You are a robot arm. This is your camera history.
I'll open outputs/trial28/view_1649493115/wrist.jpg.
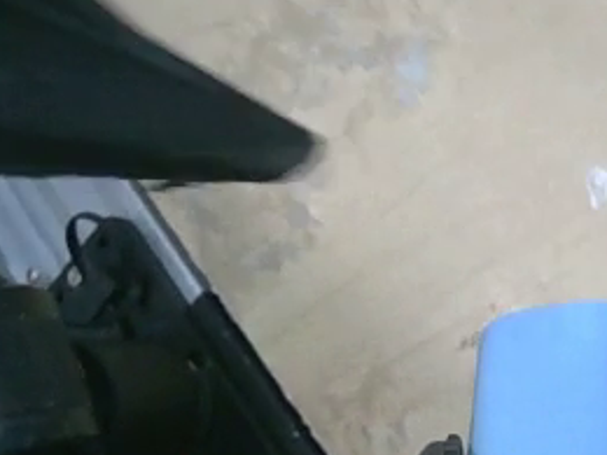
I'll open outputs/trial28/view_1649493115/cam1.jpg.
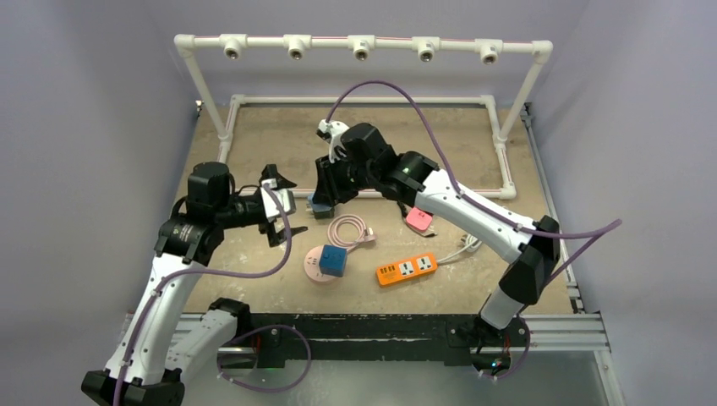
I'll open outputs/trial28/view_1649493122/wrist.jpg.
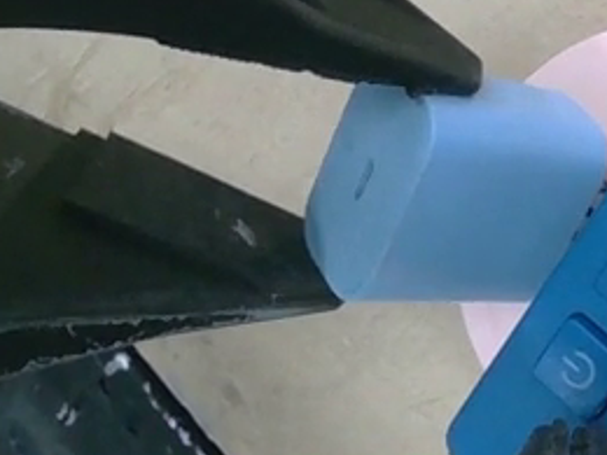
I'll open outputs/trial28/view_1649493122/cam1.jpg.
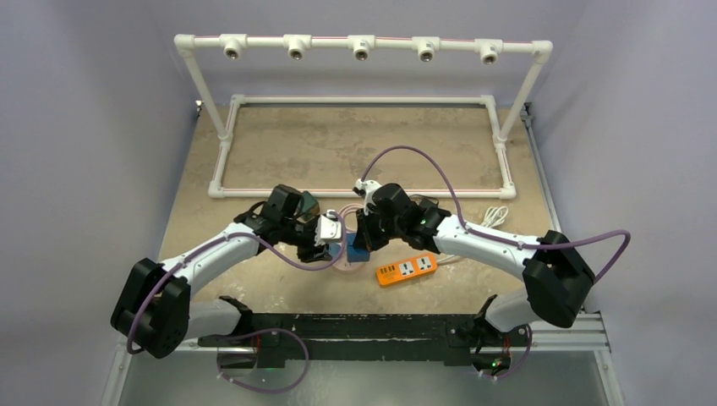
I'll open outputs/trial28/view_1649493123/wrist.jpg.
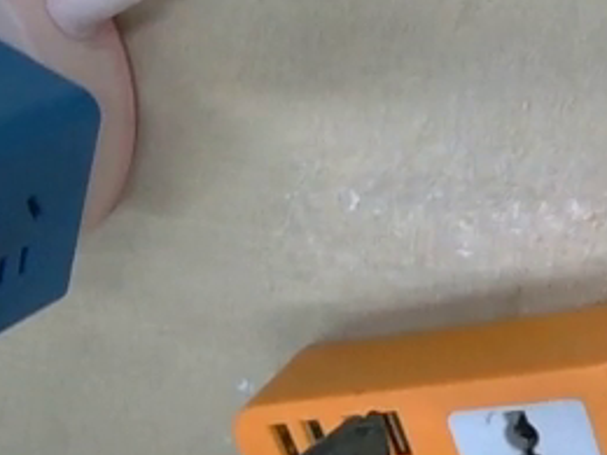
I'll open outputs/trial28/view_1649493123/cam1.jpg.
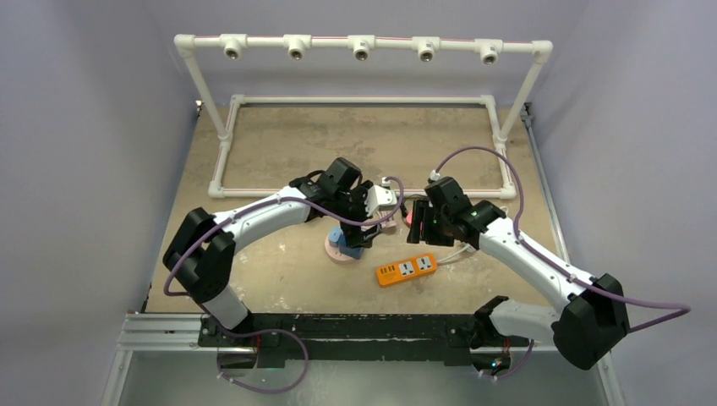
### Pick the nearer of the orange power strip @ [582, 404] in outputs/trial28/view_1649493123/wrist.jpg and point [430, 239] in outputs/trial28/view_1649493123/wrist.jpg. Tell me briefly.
The orange power strip @ [582, 404] in outputs/trial28/view_1649493123/wrist.jpg is closest.

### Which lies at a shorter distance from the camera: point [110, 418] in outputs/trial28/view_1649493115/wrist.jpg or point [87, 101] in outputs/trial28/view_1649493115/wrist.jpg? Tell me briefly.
Closer: point [87, 101] in outputs/trial28/view_1649493115/wrist.jpg

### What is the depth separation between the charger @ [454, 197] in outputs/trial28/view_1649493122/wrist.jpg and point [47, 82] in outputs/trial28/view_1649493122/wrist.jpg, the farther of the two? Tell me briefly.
About 19.0 cm further away.

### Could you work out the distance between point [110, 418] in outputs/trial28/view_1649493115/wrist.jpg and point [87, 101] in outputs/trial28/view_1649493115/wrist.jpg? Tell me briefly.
It comes to 35.3 cm.

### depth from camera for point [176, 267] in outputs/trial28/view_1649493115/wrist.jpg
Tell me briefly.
Point [176, 267] in outputs/trial28/view_1649493115/wrist.jpg sits about 54.0 cm away.

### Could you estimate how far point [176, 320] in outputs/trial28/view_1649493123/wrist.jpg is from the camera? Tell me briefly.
Around 30.3 cm.

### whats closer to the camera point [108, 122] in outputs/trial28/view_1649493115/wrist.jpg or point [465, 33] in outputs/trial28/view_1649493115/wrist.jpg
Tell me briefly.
Point [108, 122] in outputs/trial28/view_1649493115/wrist.jpg.

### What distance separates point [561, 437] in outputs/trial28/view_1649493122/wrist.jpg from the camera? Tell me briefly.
13.5 cm.

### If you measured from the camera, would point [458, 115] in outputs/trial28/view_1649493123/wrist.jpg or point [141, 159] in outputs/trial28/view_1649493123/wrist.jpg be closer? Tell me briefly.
That would be point [458, 115] in outputs/trial28/view_1649493123/wrist.jpg.

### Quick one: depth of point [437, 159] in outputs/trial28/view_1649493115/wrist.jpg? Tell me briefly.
45.0 cm, roughly.

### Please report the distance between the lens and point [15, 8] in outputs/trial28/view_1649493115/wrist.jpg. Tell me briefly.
Maybe 14.2 cm.

